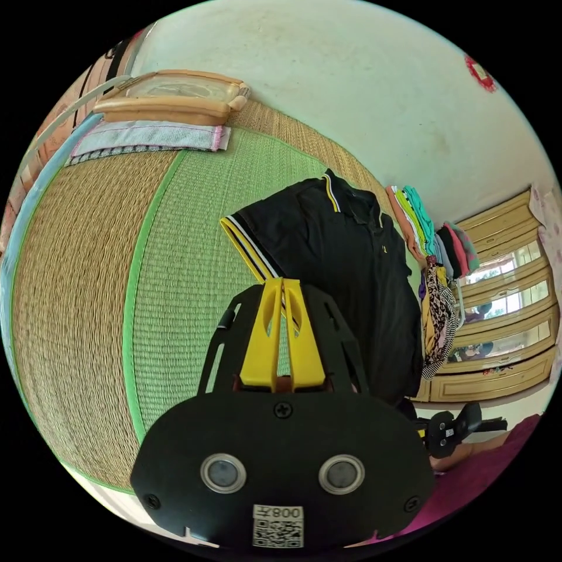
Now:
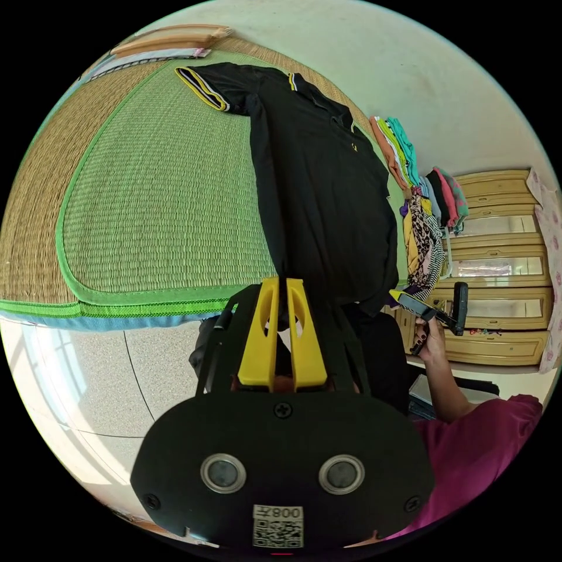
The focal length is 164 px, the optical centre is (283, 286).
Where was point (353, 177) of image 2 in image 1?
[387, 305]
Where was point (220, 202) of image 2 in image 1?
hidden
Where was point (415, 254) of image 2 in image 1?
[432, 333]
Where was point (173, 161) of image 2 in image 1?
hidden
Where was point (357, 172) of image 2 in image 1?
[389, 294]
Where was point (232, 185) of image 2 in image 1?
hidden
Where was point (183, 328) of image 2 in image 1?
hidden
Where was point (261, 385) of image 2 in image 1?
on the gripper
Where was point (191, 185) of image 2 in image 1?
hidden
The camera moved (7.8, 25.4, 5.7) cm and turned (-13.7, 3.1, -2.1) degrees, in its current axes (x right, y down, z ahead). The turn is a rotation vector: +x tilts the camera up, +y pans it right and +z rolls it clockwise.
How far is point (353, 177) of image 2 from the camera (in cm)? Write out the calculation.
Match in image 1: (387, 305)
Lens distortion: too large to triangulate
Depth by eye ≈ 35.9 cm
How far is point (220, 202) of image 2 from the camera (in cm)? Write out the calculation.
Match in image 1: hidden, so can't triangulate
Depth by eye ≈ 18.2 cm
